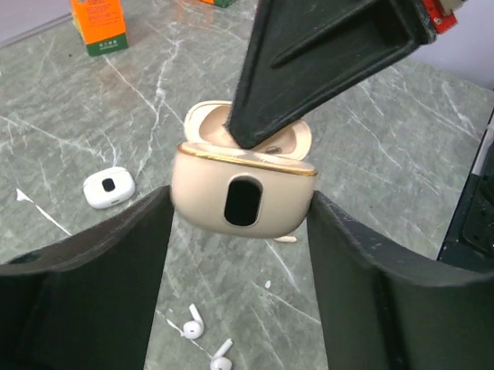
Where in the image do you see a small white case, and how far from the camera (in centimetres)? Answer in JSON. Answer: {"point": [109, 187], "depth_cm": 39}
